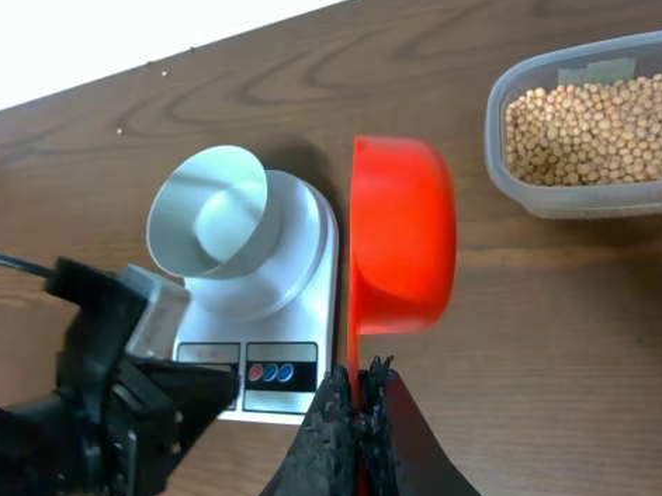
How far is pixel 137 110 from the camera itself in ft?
2.038

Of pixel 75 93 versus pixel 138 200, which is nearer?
pixel 138 200

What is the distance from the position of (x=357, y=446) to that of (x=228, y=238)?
1.178 feet

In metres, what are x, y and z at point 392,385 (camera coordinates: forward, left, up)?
(0.084, -0.012, -0.025)

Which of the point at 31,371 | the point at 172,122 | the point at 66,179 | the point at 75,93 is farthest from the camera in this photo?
the point at 75,93

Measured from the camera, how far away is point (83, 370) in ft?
0.814

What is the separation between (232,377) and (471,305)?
183 mm

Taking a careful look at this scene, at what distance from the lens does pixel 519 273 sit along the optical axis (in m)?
0.338

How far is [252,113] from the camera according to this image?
1.721ft

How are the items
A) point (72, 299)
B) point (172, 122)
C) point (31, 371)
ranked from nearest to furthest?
point (72, 299) → point (31, 371) → point (172, 122)

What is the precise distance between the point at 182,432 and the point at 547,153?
0.301 m

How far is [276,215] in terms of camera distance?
37.4cm

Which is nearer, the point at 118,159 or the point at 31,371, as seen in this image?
the point at 31,371

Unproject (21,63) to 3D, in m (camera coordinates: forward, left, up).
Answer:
(0.676, 0.450, 0.269)

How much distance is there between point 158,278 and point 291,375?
15.9 cm

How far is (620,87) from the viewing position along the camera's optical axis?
30.8cm

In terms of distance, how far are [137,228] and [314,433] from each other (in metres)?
0.510

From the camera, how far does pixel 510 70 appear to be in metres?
0.322

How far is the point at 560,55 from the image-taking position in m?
0.311

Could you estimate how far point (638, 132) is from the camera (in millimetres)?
289

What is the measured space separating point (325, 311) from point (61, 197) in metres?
0.450

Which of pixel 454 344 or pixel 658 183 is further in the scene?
pixel 454 344

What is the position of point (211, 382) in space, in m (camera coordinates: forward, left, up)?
(0.297, 0.077, -0.087)
